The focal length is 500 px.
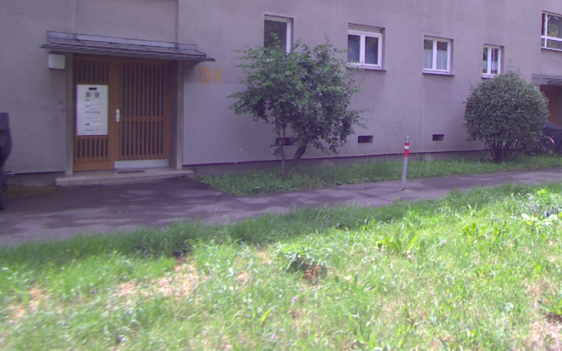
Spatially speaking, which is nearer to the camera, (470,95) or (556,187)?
(556,187)

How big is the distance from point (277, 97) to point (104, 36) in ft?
11.4

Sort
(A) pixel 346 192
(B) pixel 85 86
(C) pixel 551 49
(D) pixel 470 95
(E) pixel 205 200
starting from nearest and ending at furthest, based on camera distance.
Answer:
1. (E) pixel 205 200
2. (A) pixel 346 192
3. (B) pixel 85 86
4. (D) pixel 470 95
5. (C) pixel 551 49

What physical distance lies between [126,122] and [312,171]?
379 centimetres

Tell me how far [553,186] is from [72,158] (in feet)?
27.7

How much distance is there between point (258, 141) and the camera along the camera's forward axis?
1120 centimetres

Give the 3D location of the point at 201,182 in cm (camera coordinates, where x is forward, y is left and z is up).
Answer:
(971, 143, -10)

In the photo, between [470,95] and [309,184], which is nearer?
[309,184]

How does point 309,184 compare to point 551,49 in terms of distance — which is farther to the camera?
point 551,49

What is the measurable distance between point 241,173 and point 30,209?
12.6 ft

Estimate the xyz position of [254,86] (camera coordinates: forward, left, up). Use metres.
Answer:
(9.42, 0.48, 1.59)

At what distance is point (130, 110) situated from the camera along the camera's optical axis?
34.2 feet

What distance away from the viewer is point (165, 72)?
10640 millimetres

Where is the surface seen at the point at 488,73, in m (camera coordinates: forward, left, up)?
(14.52, -6.32, 2.96)

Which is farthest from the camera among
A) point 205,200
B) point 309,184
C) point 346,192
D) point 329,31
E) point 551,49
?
point 551,49

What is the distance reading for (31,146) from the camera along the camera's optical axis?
9.28 m

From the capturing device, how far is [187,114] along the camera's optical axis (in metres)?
10.4

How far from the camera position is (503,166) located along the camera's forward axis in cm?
1141

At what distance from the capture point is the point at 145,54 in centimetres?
921

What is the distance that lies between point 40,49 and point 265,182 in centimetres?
443

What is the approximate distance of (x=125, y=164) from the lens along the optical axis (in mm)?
10549

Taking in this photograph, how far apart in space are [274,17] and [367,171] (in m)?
4.00

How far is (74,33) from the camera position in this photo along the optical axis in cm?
932
